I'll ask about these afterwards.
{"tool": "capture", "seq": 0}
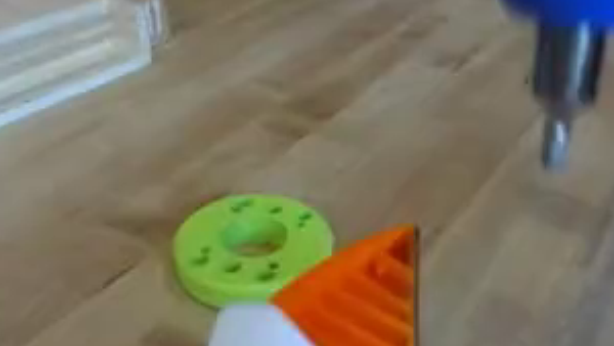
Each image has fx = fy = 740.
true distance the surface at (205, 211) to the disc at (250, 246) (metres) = 0.04
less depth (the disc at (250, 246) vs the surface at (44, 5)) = disc at (250, 246)
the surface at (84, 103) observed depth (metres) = 0.62
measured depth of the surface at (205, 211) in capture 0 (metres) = 0.46
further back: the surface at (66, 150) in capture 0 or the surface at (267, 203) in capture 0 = surface at (66, 150) in capture 0
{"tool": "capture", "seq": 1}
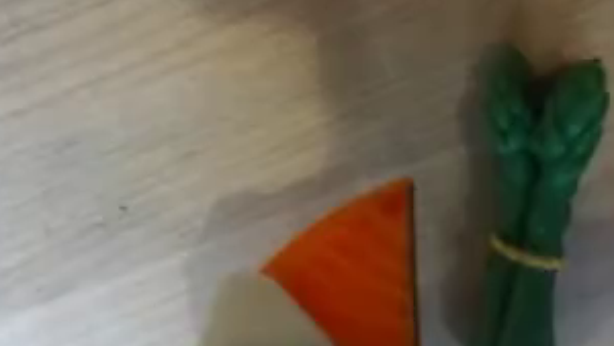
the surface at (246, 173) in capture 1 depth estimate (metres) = 0.22
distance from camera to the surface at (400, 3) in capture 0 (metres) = 0.82
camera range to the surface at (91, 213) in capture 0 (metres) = 0.49
